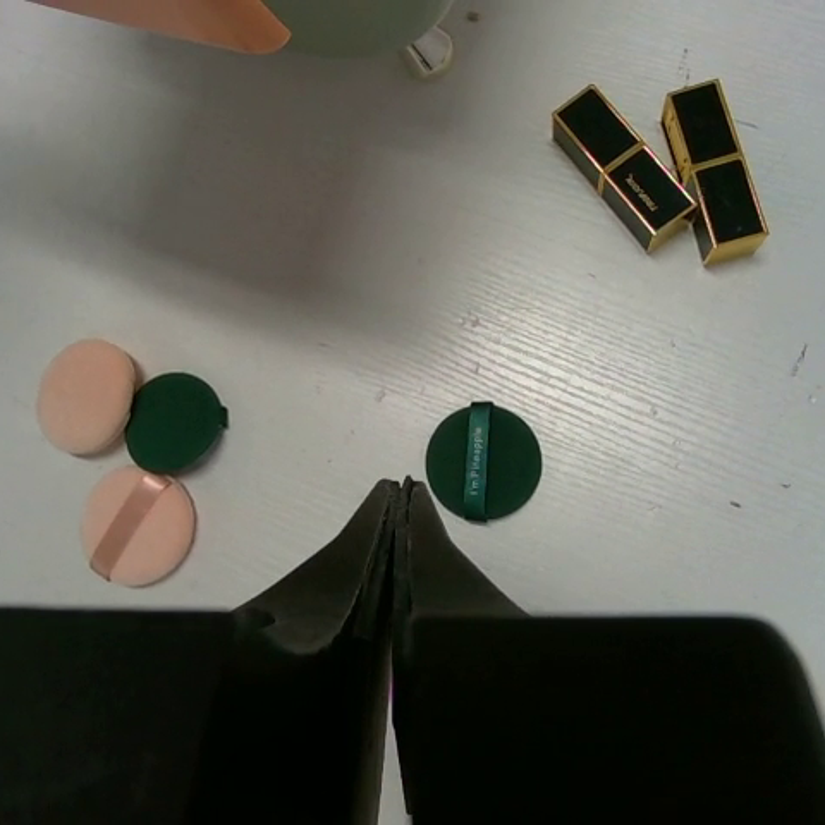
**8 cm: is the dark green disc at (x=179, y=416) wider than that?**
No

**Depth to the plain pink disc at (x=88, y=385), please. Reply in plain English.**
The plain pink disc at (x=88, y=385) sits about 33.8 cm away.

**Tell me the distance between the camera and the dark green disc at (x=179, y=416). Reply in plain English.**
33.1 cm, roughly.

